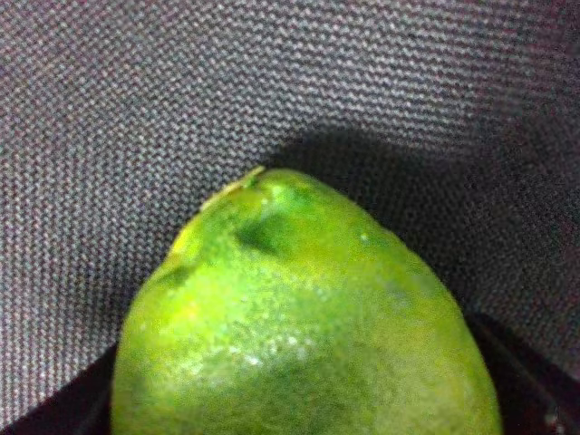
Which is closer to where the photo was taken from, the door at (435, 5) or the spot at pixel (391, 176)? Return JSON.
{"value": null}
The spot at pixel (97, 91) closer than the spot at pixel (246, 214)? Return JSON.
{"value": false}
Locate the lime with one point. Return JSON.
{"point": [299, 327]}
